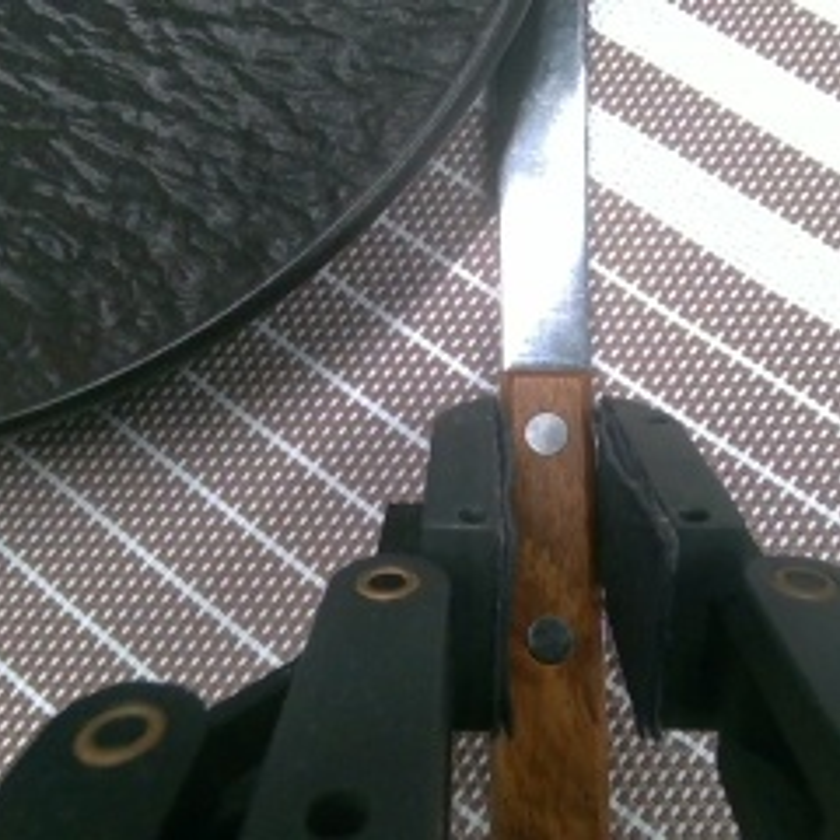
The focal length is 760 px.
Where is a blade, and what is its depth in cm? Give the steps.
Location: (544, 75)
Endpoints: (503, 186), (584, 185)
Size in pixels = √((584 - 503)² + (186 - 185)²) = 81 px
True size ≈ 1.2 cm
Depth = focal length × true size / size in pixels = 760 × 1.2 / 81 = 11.3 cm
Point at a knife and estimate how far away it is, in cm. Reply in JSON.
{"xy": [547, 764], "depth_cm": 8.4}
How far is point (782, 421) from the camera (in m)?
0.11
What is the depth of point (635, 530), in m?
0.08
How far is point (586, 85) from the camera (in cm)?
11.3
